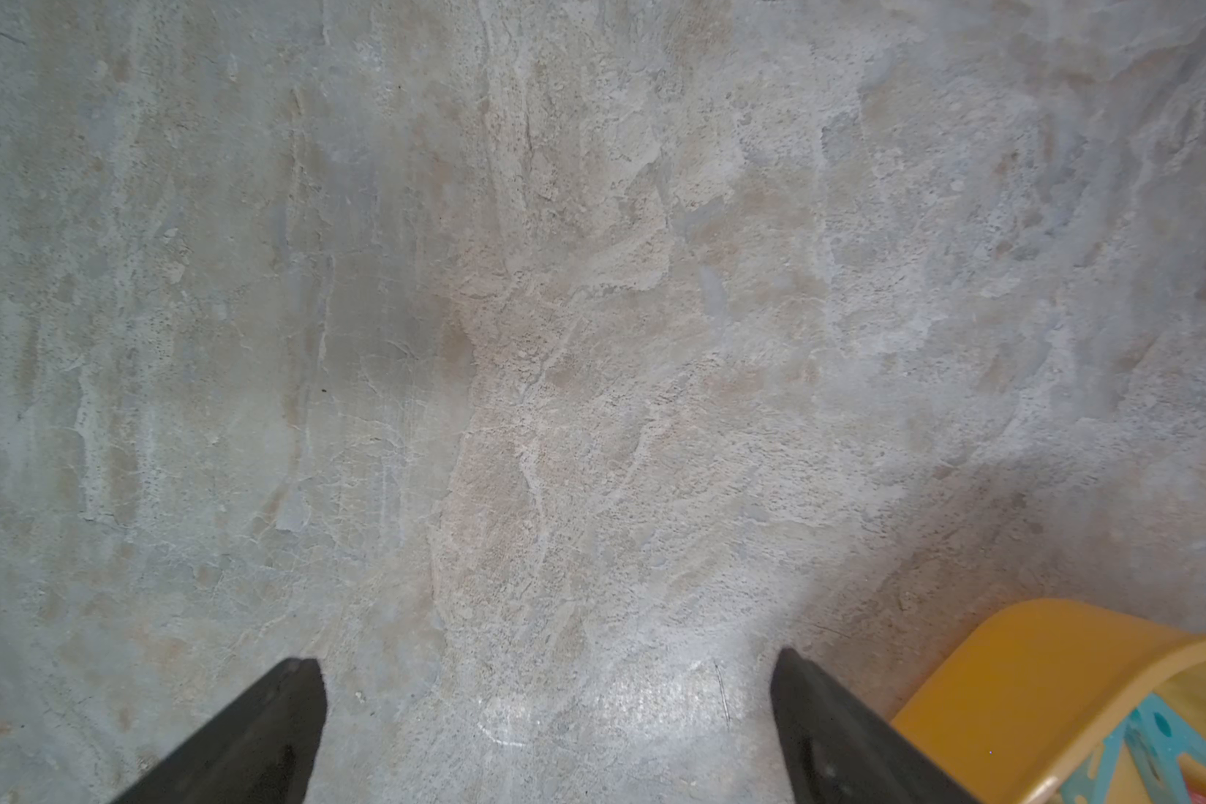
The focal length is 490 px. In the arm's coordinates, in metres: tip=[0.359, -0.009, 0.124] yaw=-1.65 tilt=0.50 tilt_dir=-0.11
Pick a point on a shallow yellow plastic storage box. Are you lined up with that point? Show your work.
Shallow yellow plastic storage box: at (1059, 664)
Spot straight below the gripper: (549, 531)
Offset right in the picture ≈ 0.166 m
Offset up in the picture ≈ -0.031 m
Picture right, in the arm's axes = (cos(yaw), sin(yaw)) = (cos(-1.65), sin(-1.65)) = (-0.079, -0.997)
Picture up, in the arm's axes = (-sin(yaw), cos(yaw)) = (0.997, -0.079)
Move = offset right × picture right + offset up × picture up = 0.166 × (-0.079, -0.997) + (-0.031) × (0.997, -0.079) = (-0.044, -0.163) m
Target = tip + move = (0.359, -0.009) + (-0.044, -0.163) = (0.315, -0.172) m
Length of the move = √((-0.044)² + (-0.163)²) = 0.169 m
Lined up (within 0.02 m)? 0.169 ≥ 0.02, so no
